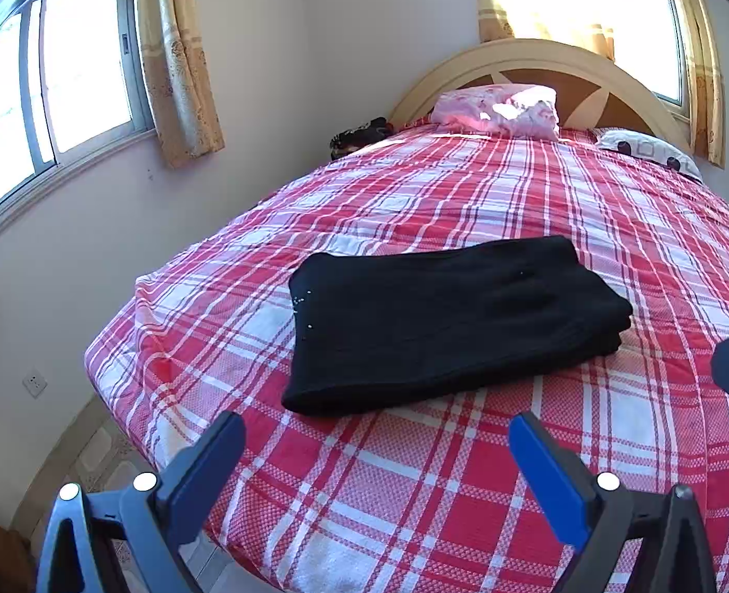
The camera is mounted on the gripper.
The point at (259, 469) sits 19 cm from the camera.
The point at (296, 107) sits 164 cm from the camera.
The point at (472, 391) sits 21 cm from the camera.
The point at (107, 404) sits 26 cm from the camera.
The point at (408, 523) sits 15 cm from the camera.
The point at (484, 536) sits 13 cm from the camera.
